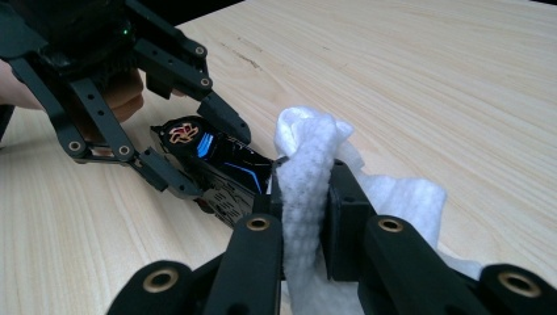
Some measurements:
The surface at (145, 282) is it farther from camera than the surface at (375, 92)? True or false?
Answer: false
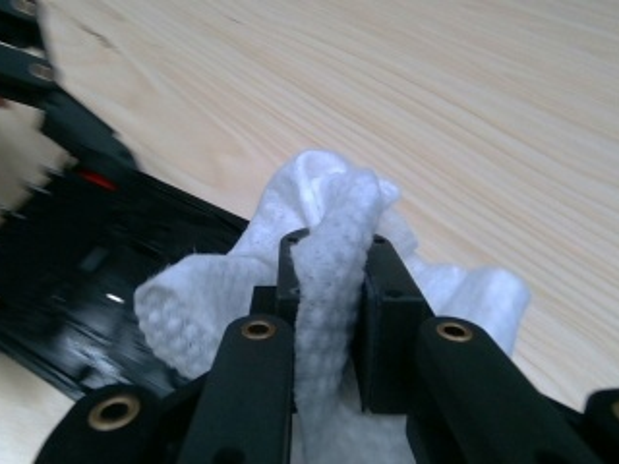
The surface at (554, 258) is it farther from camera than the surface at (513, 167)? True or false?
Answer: false
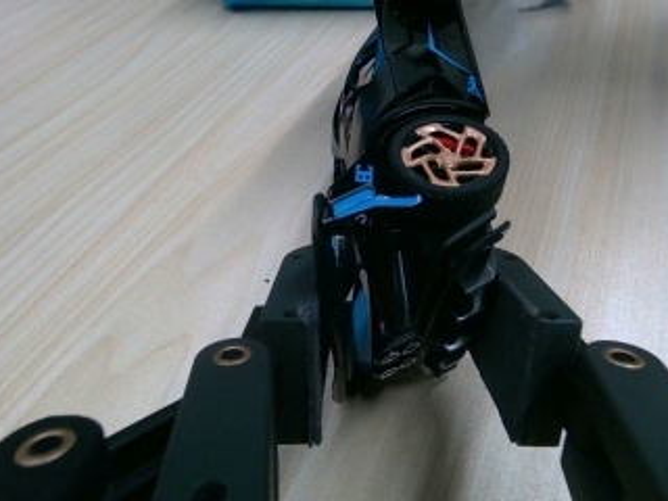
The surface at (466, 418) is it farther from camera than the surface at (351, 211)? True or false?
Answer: true
